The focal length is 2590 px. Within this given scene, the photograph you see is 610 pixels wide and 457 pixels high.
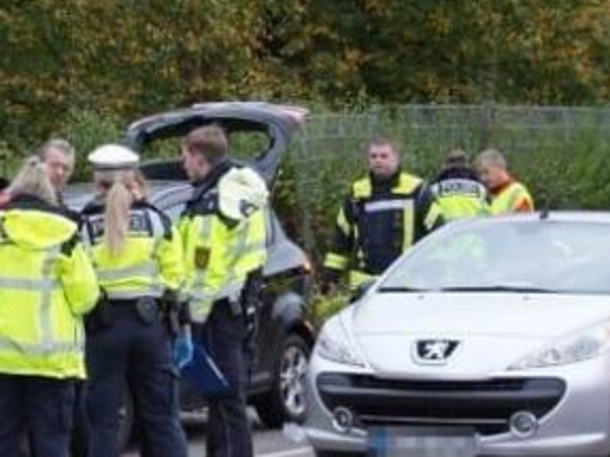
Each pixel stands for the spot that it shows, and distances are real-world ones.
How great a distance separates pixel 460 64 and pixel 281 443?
2573 cm

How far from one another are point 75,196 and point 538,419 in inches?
151

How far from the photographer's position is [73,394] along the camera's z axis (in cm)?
1182

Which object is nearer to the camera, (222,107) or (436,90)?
(222,107)

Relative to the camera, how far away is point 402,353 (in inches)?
544

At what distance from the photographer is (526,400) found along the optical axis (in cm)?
1353

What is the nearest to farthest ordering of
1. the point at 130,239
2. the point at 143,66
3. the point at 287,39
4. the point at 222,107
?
the point at 130,239, the point at 222,107, the point at 143,66, the point at 287,39

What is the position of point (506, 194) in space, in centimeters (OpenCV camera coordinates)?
(149, -25, 1953)

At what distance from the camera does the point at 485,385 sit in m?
13.6

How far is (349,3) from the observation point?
41652mm

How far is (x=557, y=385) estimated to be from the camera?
44.2ft

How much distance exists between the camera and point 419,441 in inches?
539

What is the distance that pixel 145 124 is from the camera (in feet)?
57.6

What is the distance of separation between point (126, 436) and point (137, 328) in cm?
366

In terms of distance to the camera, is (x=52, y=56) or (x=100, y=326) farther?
(x=52, y=56)

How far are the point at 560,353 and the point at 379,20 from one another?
28.3 metres

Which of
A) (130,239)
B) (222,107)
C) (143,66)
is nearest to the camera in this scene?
(130,239)

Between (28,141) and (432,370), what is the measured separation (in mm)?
16902

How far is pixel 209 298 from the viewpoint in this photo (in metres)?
12.5

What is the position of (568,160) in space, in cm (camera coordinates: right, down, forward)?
(314, -81, 3155)

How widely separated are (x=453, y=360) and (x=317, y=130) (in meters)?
13.3

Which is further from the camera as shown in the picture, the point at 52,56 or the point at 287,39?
the point at 287,39

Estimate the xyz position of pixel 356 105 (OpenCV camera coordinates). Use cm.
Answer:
(66, -162, 3438)
